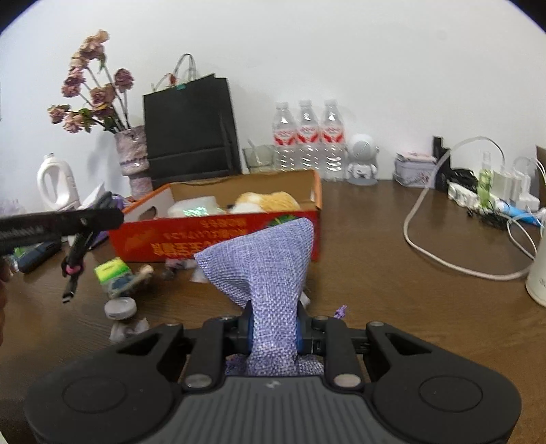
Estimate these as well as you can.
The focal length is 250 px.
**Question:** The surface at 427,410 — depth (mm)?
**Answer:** 40

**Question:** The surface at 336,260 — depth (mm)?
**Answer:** 321

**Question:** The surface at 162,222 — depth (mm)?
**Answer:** 321

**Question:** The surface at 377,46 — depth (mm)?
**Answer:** 486

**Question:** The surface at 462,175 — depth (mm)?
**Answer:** 524

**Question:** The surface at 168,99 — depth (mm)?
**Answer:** 576

